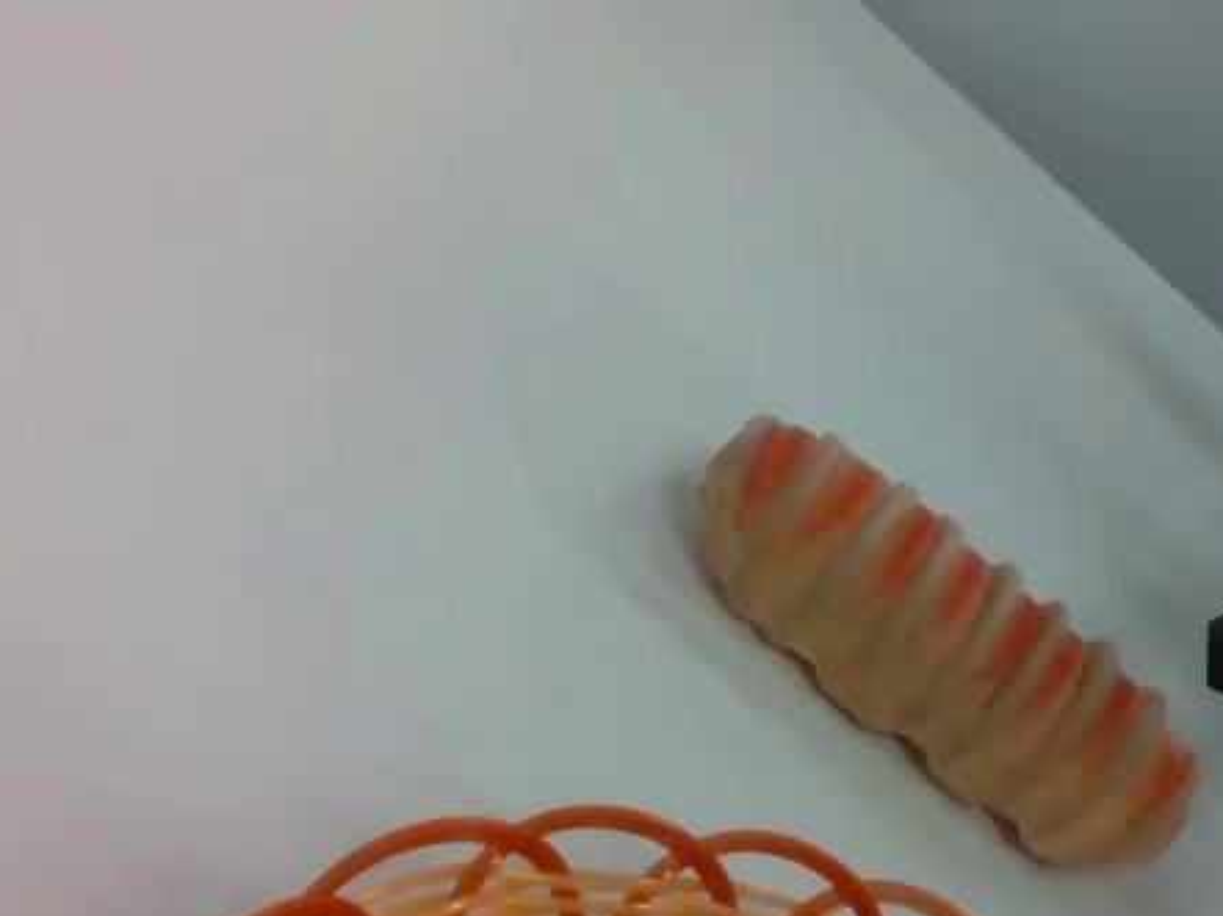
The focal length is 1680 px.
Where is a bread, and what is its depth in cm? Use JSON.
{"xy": [953, 646], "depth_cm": 37.4}
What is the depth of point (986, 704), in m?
0.38
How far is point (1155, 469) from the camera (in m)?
0.61
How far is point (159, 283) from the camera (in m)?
0.35
